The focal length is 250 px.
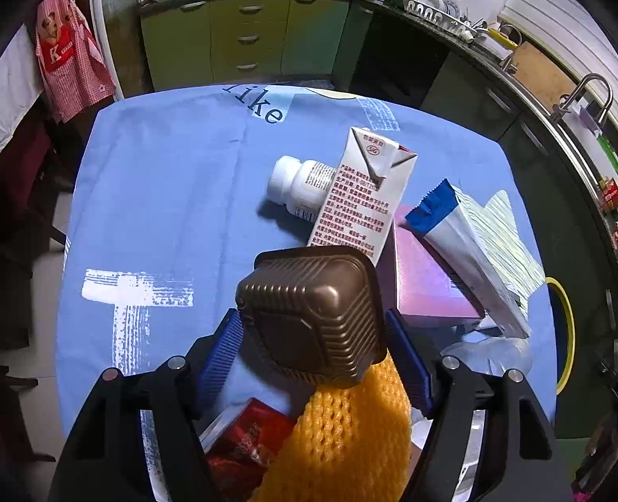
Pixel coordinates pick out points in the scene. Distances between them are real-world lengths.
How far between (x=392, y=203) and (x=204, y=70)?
169.5 centimetres

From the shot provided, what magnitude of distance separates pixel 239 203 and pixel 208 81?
63.79 inches

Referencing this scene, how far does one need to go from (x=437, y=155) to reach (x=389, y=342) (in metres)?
0.272

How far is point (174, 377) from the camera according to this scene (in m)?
0.062

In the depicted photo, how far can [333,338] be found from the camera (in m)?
0.088

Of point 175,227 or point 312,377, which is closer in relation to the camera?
point 312,377

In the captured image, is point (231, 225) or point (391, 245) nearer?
point (391, 245)

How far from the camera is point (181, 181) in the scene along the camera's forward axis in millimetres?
206

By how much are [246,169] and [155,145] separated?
0.120 metres

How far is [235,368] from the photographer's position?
0.153 m

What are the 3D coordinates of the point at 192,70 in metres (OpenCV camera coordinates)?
(-0.739, -1.149, 1.116)

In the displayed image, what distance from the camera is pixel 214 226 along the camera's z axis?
19.3 centimetres

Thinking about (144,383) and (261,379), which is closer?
(144,383)

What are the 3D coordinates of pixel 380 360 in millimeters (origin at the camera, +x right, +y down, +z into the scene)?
(34, 51, 104)

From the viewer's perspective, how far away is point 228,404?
14.1 cm

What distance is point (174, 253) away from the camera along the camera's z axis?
17.8 centimetres

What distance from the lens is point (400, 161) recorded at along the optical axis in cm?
11.3
